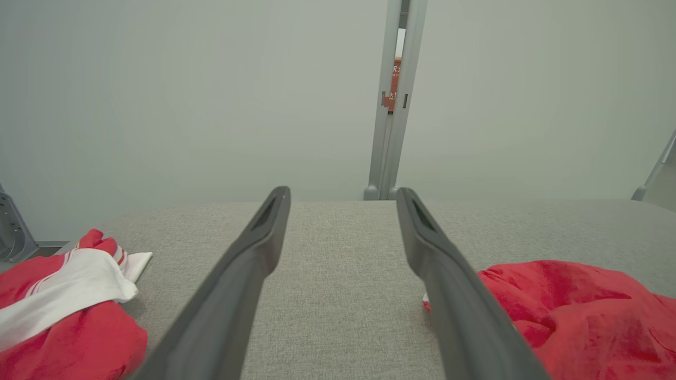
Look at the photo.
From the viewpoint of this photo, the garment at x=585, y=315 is 18.4 cm away.
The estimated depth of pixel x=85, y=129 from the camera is 59.4 cm.
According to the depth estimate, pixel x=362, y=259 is 30.9 cm from the camera.
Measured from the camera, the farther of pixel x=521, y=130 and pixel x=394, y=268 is pixel x=521, y=130.
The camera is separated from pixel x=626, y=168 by 82.5 cm.
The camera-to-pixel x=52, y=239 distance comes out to 72.2 cm.
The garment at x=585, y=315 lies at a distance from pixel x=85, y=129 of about 90.6 cm.
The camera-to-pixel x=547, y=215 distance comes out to 43.7 cm.
